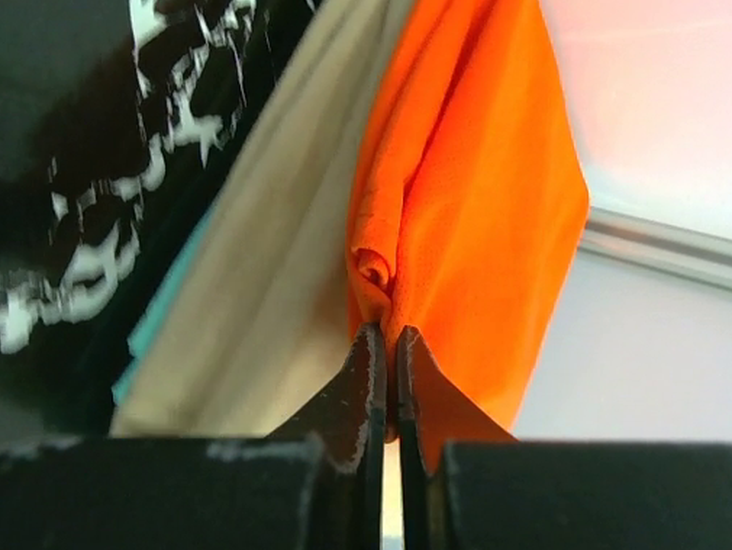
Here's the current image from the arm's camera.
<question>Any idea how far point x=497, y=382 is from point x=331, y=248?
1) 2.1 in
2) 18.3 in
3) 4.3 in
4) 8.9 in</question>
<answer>3)</answer>
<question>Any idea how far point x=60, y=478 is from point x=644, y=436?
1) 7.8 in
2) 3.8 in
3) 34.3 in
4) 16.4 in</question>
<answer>4)</answer>
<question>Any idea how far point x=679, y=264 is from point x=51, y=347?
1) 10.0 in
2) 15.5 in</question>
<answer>2)</answer>
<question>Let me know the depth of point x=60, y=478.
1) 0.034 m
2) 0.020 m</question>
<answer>1)</answer>
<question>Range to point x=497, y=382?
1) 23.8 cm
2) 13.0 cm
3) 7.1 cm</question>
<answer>1)</answer>
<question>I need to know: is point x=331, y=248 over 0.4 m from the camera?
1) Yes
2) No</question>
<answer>2)</answer>
